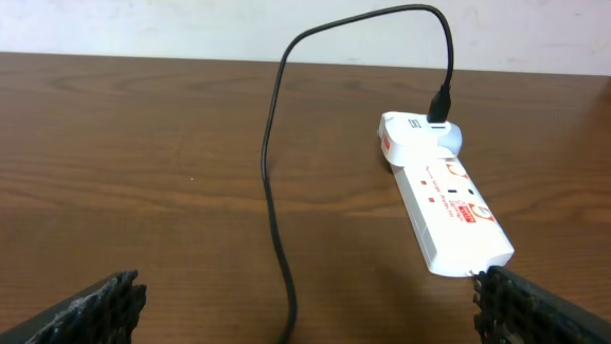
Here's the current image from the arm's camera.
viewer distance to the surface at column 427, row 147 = 12 inches
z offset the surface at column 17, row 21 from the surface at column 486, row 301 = 17 inches
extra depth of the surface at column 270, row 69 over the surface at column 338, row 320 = 13 inches
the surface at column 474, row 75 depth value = 23 inches
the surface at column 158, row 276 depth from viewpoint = 10 inches
